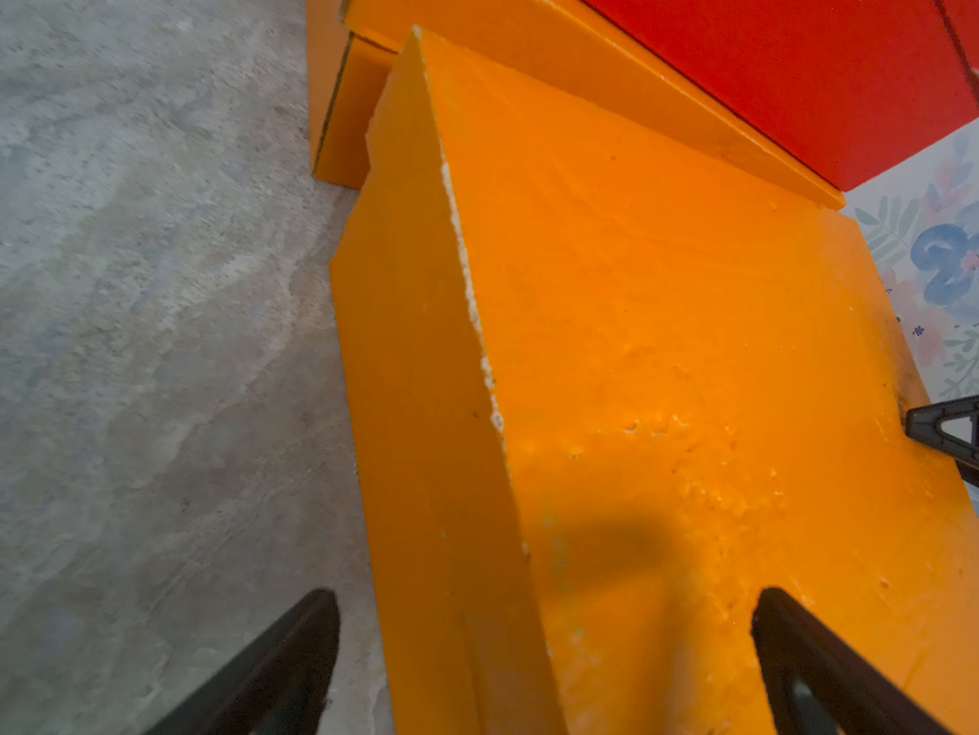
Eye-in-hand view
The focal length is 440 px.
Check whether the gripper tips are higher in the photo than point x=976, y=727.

Yep.

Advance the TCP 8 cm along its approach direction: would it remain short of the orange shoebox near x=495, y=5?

yep

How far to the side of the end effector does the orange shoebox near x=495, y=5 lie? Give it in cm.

My estimate is 2 cm to the left.

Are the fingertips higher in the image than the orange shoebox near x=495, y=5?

Nope.

